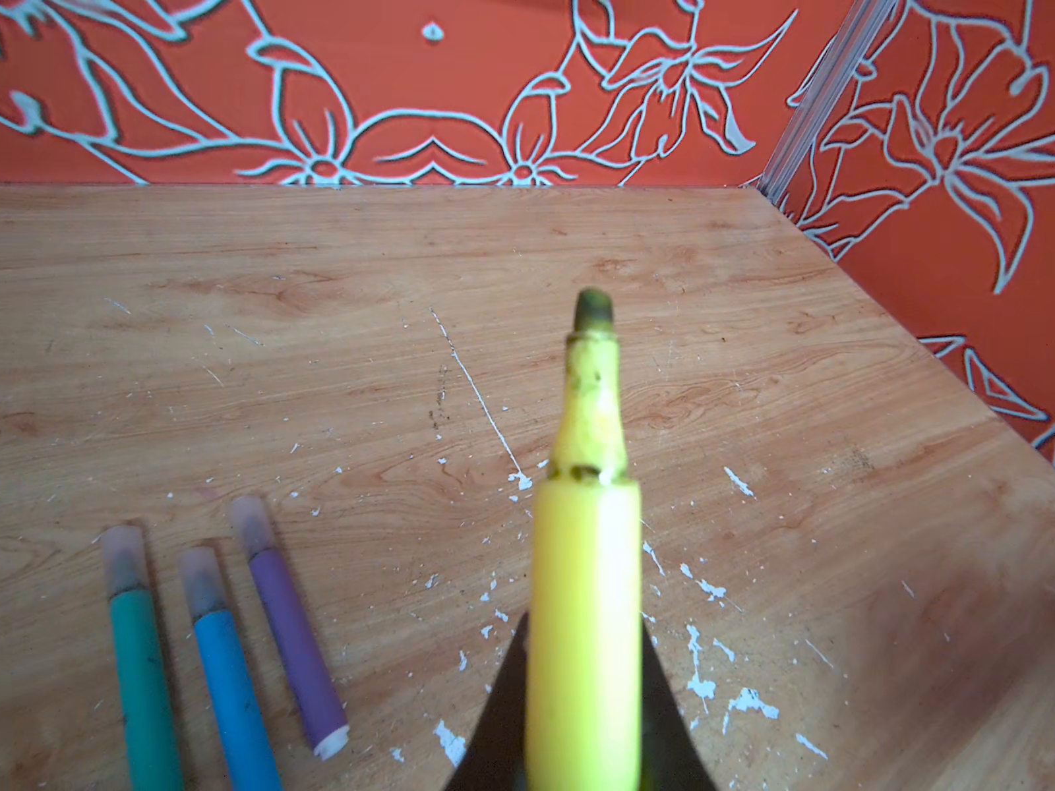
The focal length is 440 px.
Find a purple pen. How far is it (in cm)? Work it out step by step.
Location: (316, 696)
Endpoints: (245, 496), (335, 752)
Apparent size = √((335 - 245)² + (752 - 496)²) = 271 px
True size ≈ 13.5 cm
Distance = focal length × true size / apparent size = 440 × 13.5 / 271 = 21.9 cm
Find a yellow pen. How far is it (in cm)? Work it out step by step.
Location: (584, 608)
Endpoints: (533, 539), (641, 540)
Apparent size = √((641 - 533)² + (540 - 539)²) = 108 px
True size ≈ 1.5 cm
Distance = focal length × true size / apparent size = 440 × 1.5 / 108 = 6.1 cm
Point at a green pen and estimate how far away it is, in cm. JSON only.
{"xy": [136, 638], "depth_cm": 20.4}
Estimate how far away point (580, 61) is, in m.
0.517
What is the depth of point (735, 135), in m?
0.685
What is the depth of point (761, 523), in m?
0.338
